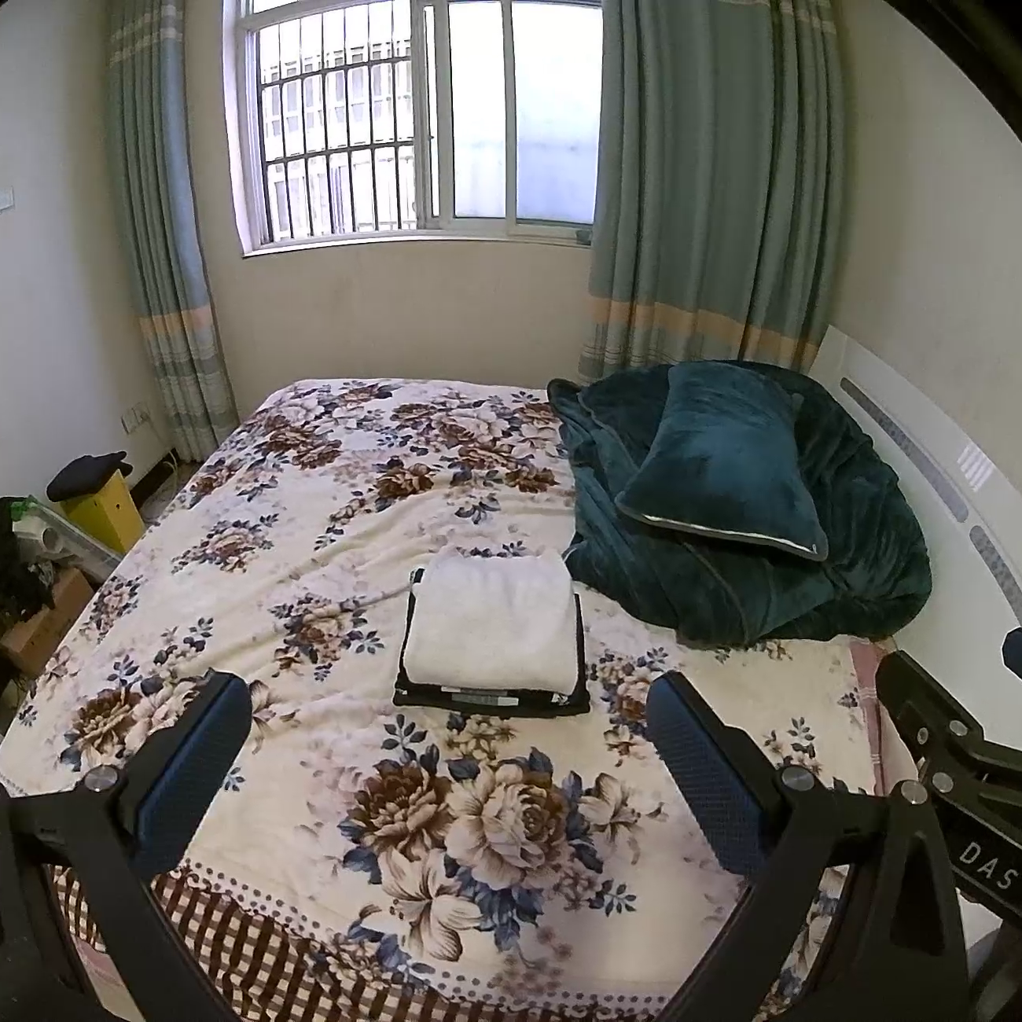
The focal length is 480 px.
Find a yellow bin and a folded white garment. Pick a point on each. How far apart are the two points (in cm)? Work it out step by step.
Yellow bin: pixel (100, 512), depth ≈ 149.6 cm
Folded white garment: pixel (494, 622), depth ≈ 70.6 cm
Gap in the image plane ≈ 139.5 cm
Depth gap = 149.6 - 70.6 = 79.0 cm
Straight-line distance = sqrt(gap in the image plane^2 + depth gap^2) = sqrt(139.5^2 + 79.0^2) = 160.3 cm
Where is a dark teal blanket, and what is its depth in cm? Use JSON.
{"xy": [796, 567], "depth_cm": 71.1}
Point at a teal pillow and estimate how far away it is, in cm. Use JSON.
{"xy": [726, 465], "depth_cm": 79.1}
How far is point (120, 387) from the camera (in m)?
1.86
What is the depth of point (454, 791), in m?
0.63
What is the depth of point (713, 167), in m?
1.04
